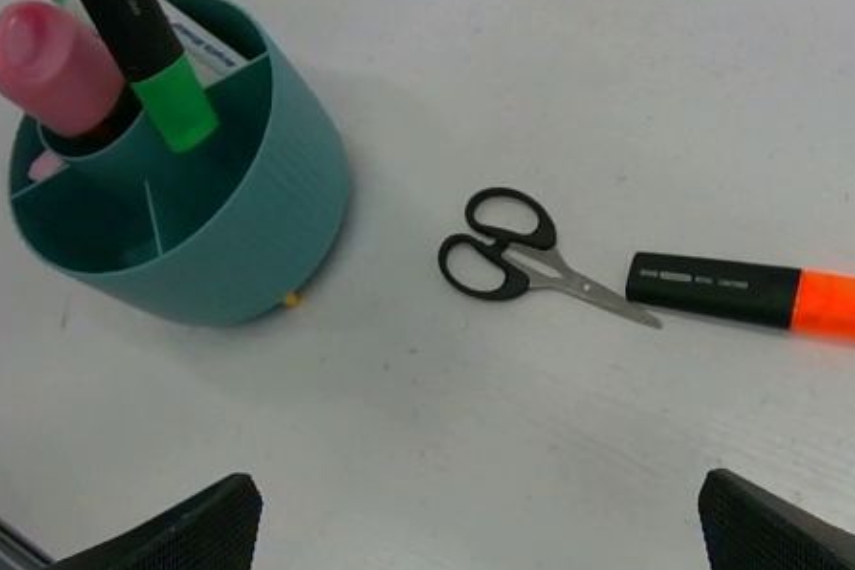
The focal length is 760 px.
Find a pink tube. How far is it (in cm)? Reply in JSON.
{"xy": [44, 64], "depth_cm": 28.4}
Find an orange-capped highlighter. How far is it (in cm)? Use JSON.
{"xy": [748, 287], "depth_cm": 32.3}
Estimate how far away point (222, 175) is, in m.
0.36
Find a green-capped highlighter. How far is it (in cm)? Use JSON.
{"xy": [132, 25], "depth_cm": 27.1}
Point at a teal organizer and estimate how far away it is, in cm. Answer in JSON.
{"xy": [232, 240], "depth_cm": 32.8}
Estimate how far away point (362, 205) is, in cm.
41.1
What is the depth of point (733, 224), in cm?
34.8
